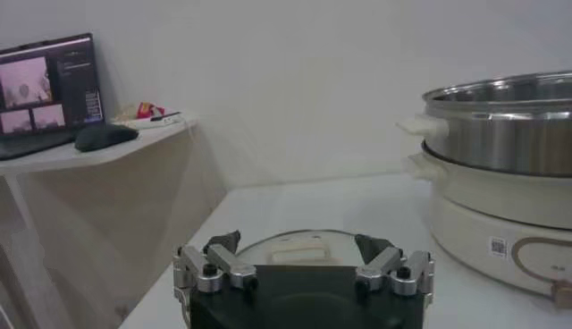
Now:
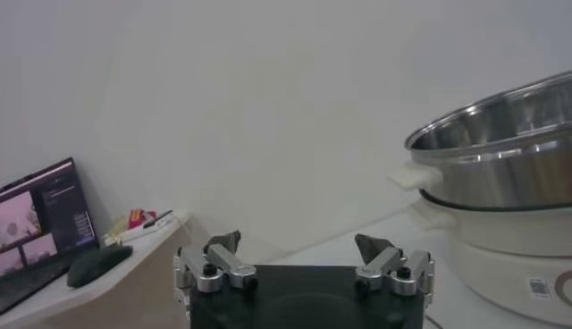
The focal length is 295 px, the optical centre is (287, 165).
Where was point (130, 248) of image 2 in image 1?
[136, 132]
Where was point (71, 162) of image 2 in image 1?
[90, 38]
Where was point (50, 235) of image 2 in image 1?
[60, 106]
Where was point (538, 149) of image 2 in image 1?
[549, 117]
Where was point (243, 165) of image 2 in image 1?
[258, 86]
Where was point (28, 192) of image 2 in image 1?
[43, 58]
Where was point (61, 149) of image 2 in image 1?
[81, 22]
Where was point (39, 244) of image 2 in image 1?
[49, 112]
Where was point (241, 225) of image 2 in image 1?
[244, 146]
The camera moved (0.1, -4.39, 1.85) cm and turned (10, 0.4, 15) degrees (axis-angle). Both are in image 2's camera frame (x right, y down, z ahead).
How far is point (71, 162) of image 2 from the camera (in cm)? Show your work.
Same point in image 1: (90, 38)
Lens distortion: small
Without the rotation = (90, 38) rotated by (-10, -0.4, -15) degrees = (77, 146)
Disparity in y = 146 − 162 = -16 px
Pixels from centre = 146 − 165 = -19 px
Depth = (focal length × move down − pixels from centre × move ahead) ÷ disparity = (295 × (-4.39) − (-19) × 1.85) ÷ (-16) = (-1295.05 − (-35.15)) ÷ (-16) = -1259.9 ÷ (-16) = 78.7 cm
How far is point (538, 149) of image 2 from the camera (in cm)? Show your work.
Same point in image 1: (549, 117)
Lens distortion: small
Without the rotation = (549, 117) rotated by (-10, -0.4, -15) degrees = (523, 105)
Disparity in y = 105 − 149 = -44 px
Pixels from centre = 105 − 165 = -60 px
Depth = (focal length × move down − pixels from centre × move ahead) ÷ disparity = (295 × (-4.39) − (-60) × 1.85) ÷ (-44) = (-1295.05 − (-111)) ÷ (-44) = -1184.05 ÷ (-44) = 26.9 cm
